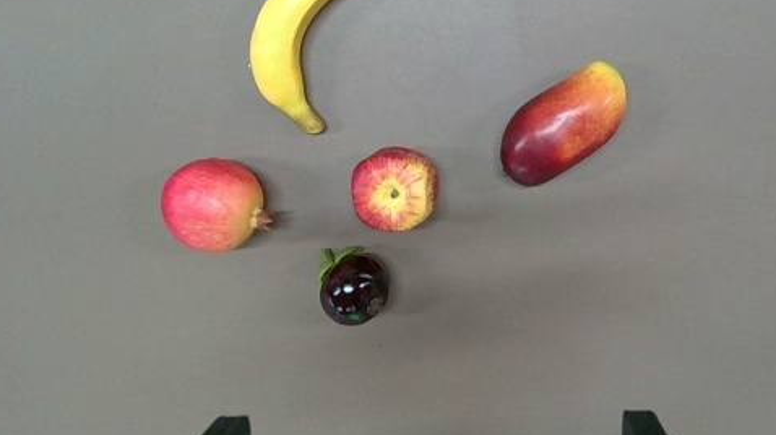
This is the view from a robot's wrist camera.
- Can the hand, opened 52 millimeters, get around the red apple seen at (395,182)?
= no
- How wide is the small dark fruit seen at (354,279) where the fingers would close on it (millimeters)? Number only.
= 57
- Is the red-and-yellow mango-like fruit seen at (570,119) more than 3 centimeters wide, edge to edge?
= yes
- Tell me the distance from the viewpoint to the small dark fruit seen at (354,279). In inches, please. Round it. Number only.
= 21
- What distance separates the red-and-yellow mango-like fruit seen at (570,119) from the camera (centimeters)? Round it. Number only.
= 49
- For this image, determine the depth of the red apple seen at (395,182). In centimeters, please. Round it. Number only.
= 49
